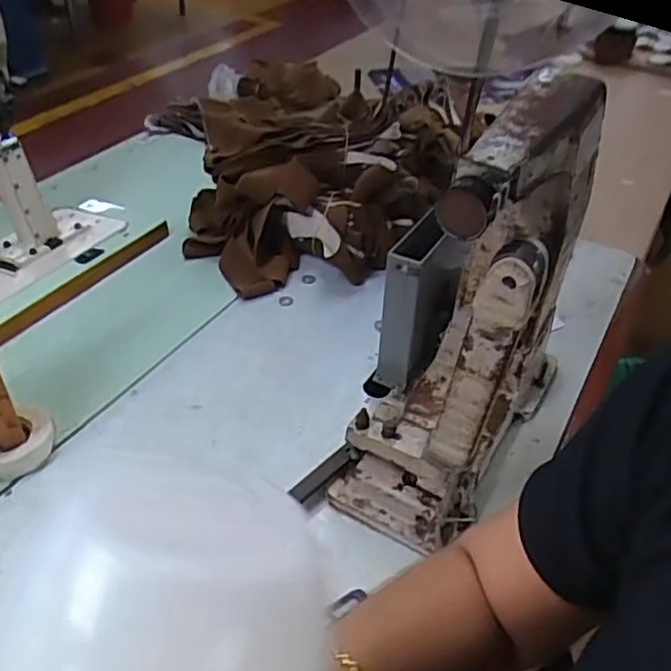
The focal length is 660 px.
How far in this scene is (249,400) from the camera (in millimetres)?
856

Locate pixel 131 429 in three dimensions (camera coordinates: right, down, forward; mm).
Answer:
(-246, 113, 794)

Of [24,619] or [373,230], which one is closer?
[24,619]

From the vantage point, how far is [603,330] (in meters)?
0.98

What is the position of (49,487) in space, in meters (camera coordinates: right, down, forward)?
(-0.311, 0.166, 0.718)

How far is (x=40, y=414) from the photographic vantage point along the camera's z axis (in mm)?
770

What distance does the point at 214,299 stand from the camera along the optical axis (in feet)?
3.32

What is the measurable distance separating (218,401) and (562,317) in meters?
0.53

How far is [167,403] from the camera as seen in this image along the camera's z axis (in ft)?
2.74

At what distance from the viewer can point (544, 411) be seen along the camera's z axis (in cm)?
85.5

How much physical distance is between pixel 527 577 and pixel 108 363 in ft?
2.44

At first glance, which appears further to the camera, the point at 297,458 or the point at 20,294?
the point at 20,294

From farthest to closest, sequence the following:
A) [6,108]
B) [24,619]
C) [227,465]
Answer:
[6,108] → [227,465] → [24,619]

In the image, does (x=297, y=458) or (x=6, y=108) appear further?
(x=6, y=108)

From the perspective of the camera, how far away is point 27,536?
67.3 cm

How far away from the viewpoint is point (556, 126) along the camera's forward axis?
0.57 meters

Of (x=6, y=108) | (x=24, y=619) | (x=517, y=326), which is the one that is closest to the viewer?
(x=517, y=326)

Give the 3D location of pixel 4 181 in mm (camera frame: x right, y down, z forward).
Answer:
(-485, -226, 969)

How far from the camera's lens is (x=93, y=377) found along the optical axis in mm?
941

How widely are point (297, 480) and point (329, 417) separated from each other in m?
0.11

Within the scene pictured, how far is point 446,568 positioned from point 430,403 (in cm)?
41.9

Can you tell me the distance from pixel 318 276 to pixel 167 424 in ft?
1.18

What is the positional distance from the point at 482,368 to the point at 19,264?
76.3 centimetres
